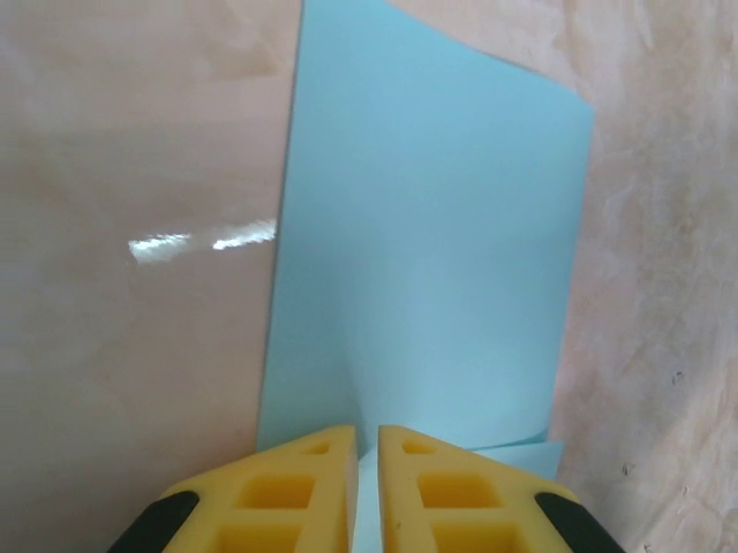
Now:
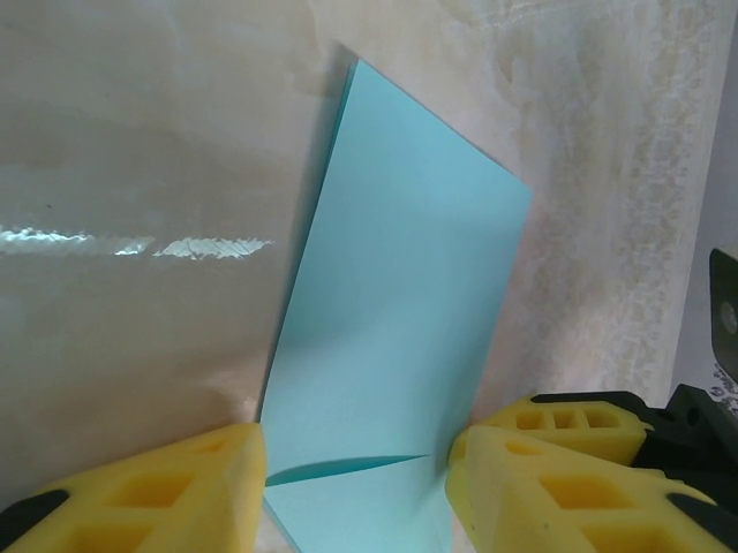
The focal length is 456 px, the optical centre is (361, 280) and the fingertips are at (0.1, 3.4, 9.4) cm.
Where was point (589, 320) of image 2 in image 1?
[711, 244]
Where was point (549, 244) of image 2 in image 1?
[635, 169]
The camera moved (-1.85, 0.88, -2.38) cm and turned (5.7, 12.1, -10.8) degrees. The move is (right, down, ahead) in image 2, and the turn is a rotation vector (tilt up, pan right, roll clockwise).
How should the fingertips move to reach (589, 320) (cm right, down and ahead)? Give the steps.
Same point in image 1: (711, 244)
Lens distortion: small
Corrected for the turn = (711, 244) rotated by (-5.7, -12.1, 10.8) degrees = (575, 341)
Parallax in y = 341 − 320 = 21 px
Pixels from centre = 341 − 280 = 61 px
Depth = (focal length × move down − pixels from centre × move ahead) / parallax = (456 × 0.88 − 61 × (-2.38)) / 21 = (401.28 − (-145.18)) / 21 = 546.46 / 21 = 26.0 cm
Right of the camera = (x − centre x) × depth / focal length = (589 − 361) × 26.0 / 456 = 13.0 cm
Down from the camera = (y − centre y) × depth / focal length = (320 − 280) × 26.0 / 456 = 2.3 cm
Offset = (right, down, depth) − fingertips = (13.0, 2.3, 26.0) − (0.1, 3.4, 9.4) = (12.9, -1.1, 16.6) cm
Between the fingers? no
